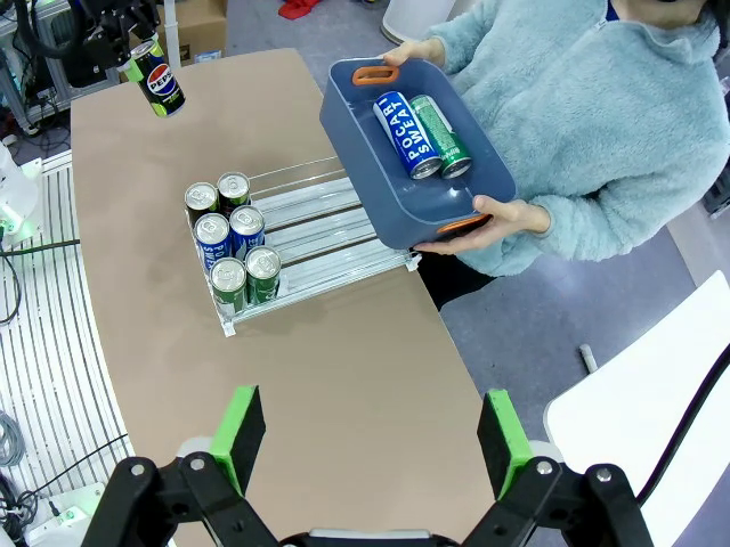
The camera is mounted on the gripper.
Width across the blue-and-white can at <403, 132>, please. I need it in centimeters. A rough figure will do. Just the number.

5

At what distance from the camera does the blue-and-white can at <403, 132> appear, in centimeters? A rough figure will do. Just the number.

57

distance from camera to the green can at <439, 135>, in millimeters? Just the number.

569

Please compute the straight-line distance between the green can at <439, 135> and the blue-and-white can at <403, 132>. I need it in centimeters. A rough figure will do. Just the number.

5

